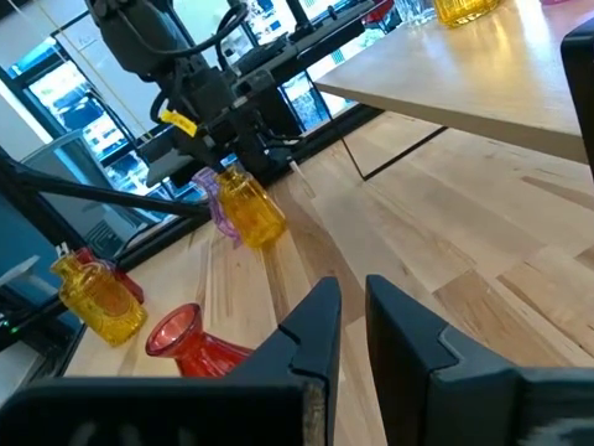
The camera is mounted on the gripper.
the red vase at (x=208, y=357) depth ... 267 mm
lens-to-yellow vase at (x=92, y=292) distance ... 503 mm
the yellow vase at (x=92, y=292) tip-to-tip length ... 134 mm
